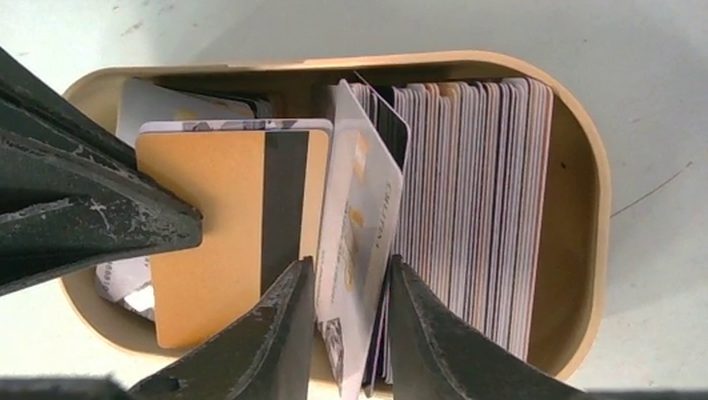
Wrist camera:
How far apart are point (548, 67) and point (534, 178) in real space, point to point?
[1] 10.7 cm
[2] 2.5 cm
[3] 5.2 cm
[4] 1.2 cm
[3]
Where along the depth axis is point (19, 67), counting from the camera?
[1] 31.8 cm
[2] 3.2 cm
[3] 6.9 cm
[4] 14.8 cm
[4]
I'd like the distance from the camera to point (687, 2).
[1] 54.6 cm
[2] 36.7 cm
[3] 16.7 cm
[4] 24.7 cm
[3]
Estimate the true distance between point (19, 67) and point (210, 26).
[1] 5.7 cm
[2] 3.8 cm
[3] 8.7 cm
[3]
